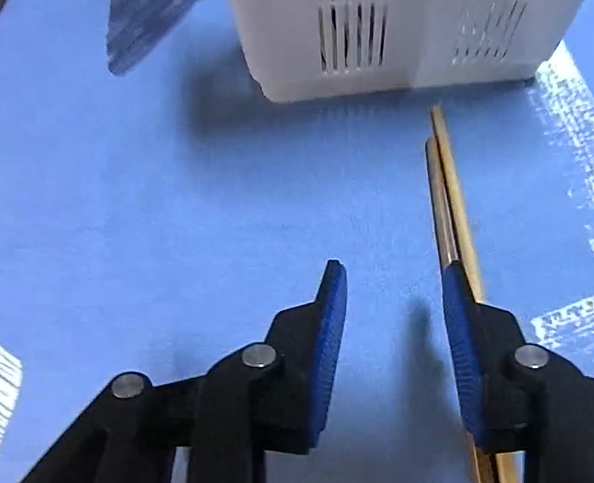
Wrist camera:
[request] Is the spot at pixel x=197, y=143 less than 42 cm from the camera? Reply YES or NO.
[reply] YES
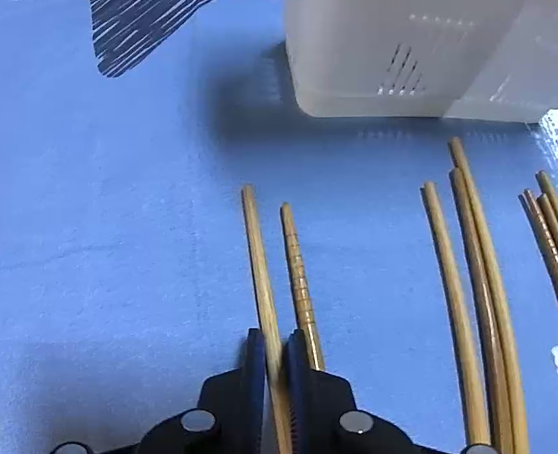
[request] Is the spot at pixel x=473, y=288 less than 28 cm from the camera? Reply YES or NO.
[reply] YES
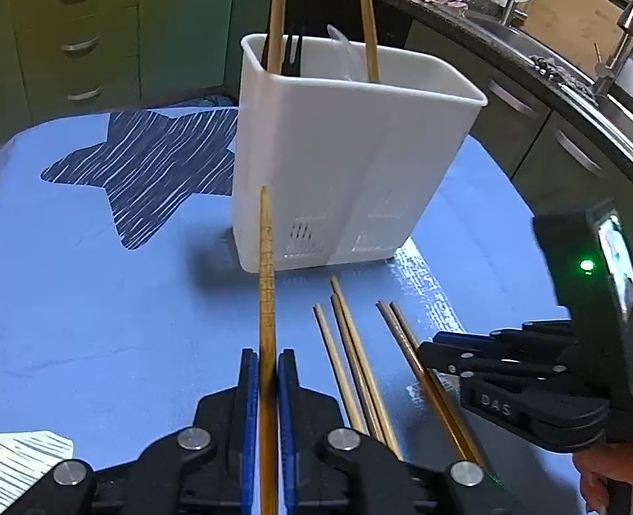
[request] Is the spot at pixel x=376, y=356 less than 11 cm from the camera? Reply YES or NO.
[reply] NO
